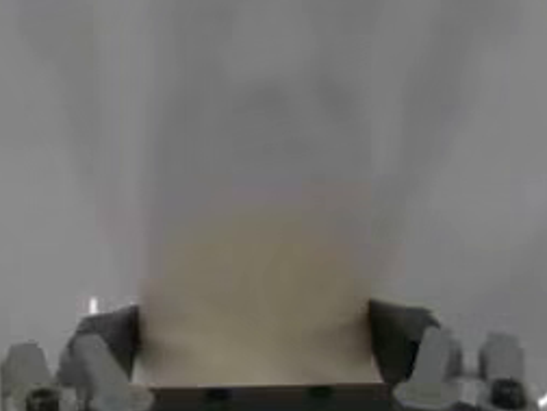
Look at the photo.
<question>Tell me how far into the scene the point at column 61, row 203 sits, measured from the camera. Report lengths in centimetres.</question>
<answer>The point at column 61, row 203 sits about 23.9 cm away.</answer>
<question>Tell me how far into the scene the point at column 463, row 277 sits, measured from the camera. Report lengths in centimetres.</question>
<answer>The point at column 463, row 277 sits about 25.4 cm away.</answer>
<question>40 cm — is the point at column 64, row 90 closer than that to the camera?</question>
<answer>yep</answer>
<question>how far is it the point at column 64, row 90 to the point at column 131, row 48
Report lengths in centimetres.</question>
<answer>About 2.7 cm, straight-line.</answer>
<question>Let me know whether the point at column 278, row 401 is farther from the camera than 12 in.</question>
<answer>nope</answer>
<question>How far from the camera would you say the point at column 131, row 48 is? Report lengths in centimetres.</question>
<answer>About 23.9 cm from the camera.</answer>
